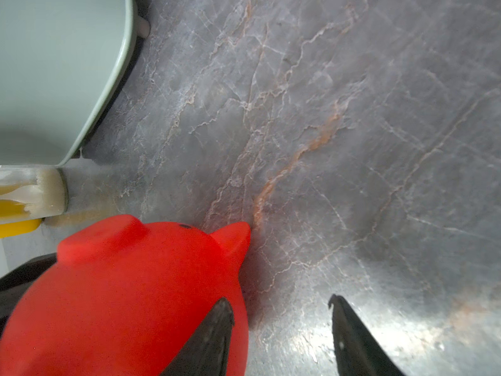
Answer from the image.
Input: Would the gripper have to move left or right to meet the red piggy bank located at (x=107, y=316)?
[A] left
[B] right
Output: [A]
